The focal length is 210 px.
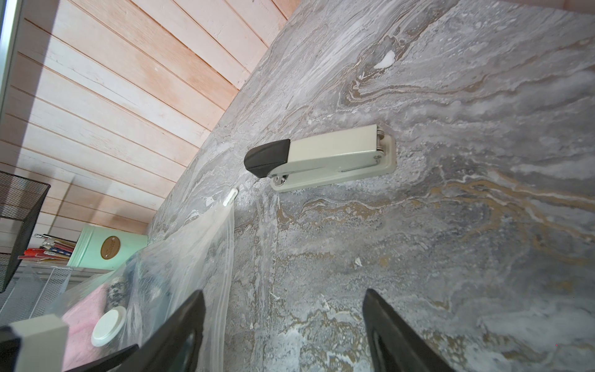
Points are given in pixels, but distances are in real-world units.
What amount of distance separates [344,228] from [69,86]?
2.045 feet

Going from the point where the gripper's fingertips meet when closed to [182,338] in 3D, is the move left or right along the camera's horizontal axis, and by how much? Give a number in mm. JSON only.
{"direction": "left", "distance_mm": 36}

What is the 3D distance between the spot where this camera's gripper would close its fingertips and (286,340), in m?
0.132

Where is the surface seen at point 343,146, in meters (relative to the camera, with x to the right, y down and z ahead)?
(0.050, -0.030, 0.181)

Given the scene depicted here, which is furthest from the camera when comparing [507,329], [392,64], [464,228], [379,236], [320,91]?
[320,91]

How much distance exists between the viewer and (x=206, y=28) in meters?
0.430

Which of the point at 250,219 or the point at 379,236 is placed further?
the point at 250,219

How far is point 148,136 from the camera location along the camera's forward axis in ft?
1.805

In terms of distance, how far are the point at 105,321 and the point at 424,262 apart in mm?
470

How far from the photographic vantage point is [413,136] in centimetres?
17.5

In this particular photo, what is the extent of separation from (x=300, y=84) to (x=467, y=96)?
22.5 cm

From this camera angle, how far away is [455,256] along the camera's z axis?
0.130m

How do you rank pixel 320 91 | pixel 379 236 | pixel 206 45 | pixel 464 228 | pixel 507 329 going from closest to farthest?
pixel 507 329 → pixel 464 228 → pixel 379 236 → pixel 320 91 → pixel 206 45

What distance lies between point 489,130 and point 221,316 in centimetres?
32.9

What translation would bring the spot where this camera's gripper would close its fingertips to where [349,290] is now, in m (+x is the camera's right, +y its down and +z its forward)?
(0.051, 0.031, 0.075)

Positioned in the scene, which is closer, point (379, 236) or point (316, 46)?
point (379, 236)

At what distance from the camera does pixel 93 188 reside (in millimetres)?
614

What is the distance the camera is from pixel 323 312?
0.179 m

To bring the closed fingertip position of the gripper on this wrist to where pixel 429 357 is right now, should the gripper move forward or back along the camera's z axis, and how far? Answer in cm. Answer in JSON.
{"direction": "back", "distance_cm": 3.5}

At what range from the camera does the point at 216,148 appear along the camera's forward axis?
0.505 meters

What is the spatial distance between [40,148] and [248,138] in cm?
54.6

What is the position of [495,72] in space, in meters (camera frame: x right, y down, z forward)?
(0.150, -0.074, 0.148)

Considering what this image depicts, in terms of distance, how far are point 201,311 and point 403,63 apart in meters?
0.251

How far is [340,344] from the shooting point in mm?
160

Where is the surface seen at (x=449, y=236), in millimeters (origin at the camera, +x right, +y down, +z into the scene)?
(107, 32, 135)

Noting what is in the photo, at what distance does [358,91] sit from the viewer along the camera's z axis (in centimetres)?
23.7

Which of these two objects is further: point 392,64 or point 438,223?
point 392,64
